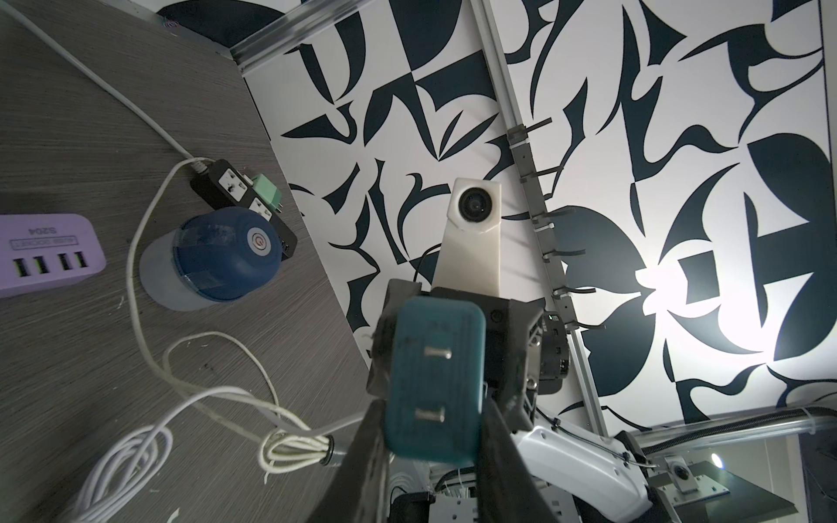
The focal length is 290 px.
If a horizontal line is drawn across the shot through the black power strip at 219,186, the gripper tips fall below it.
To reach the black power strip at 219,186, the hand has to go left.
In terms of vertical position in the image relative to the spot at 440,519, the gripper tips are further up.
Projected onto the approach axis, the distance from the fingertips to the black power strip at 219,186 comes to 0.317 metres.
